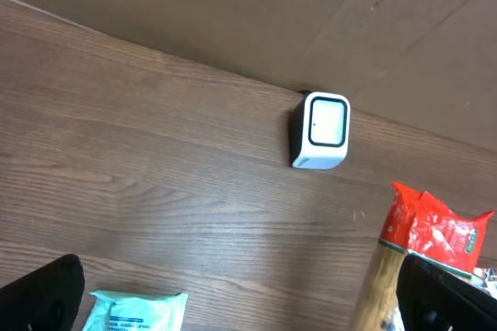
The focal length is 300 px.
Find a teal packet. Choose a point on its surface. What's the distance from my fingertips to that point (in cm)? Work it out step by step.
Where the fingertips would meet: at (233, 272), depth ≈ 9.5 cm
Teal packet: at (125, 312), depth ≈ 40.4 cm
Forward = object depth - fingertip depth = 40.4 - 9.5 = 30.9 cm
Right of the fingertips ≈ -15.1 cm
Down from the fingertips ≈ 16.5 cm
Total distance = √(forward² + right² + down²) = √(30.9² + (-15.1)² + 16.5²) = 38.1 cm
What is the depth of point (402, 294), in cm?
8.5
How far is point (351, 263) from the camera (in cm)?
53.9
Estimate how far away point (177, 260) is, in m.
0.46
